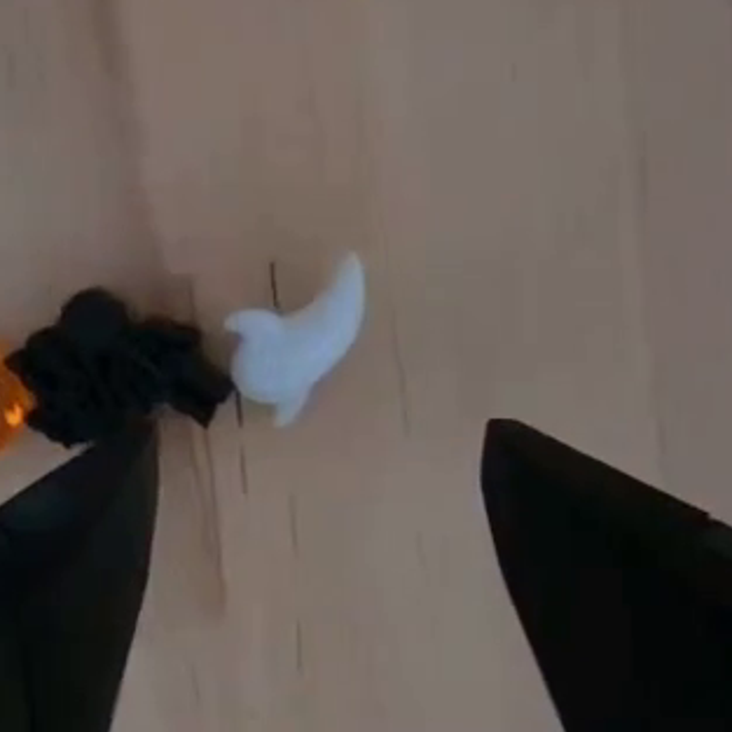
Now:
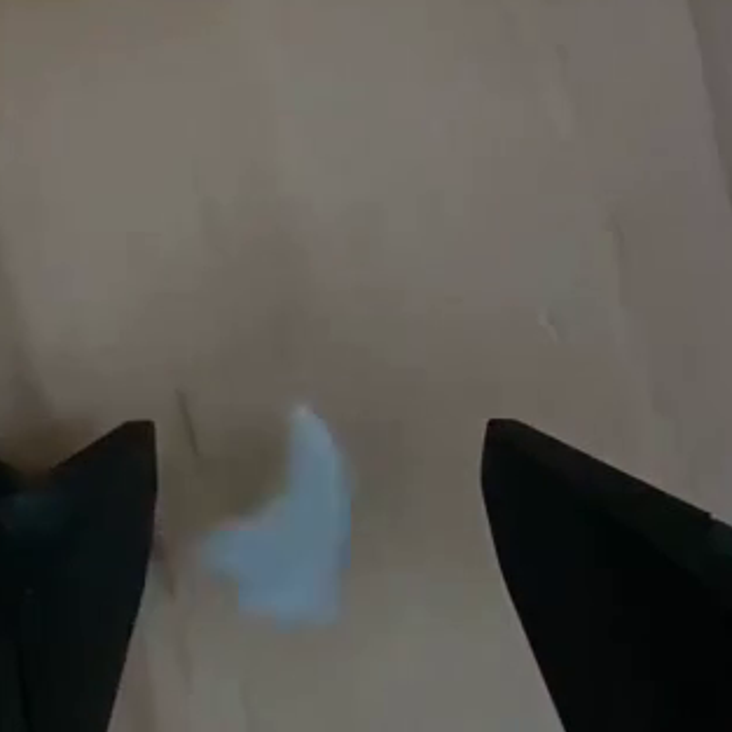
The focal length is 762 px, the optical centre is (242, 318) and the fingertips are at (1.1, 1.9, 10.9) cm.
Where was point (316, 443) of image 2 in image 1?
[353, 284]
